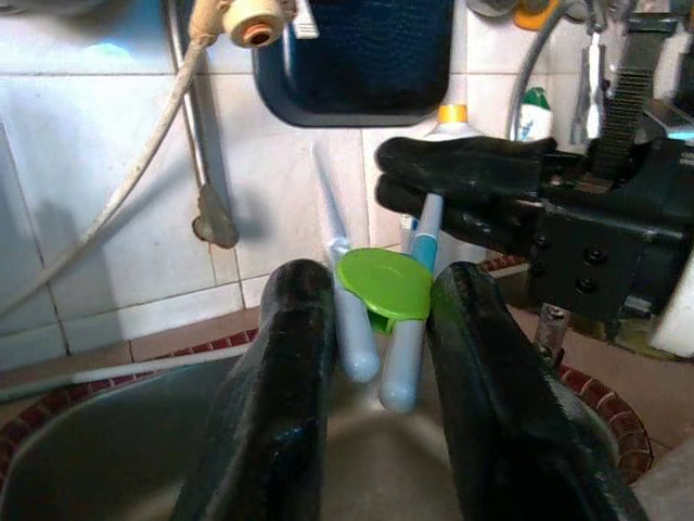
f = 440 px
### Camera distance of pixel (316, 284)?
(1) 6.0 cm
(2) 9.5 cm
2

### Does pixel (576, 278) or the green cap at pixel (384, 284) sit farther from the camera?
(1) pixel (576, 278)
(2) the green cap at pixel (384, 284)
1

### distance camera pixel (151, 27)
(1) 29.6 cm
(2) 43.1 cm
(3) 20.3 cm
2

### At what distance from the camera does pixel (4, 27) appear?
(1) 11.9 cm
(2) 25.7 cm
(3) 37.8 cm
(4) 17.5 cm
3

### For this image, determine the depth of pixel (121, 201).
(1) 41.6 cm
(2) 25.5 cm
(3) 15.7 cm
1

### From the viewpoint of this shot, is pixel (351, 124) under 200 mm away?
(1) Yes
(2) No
2

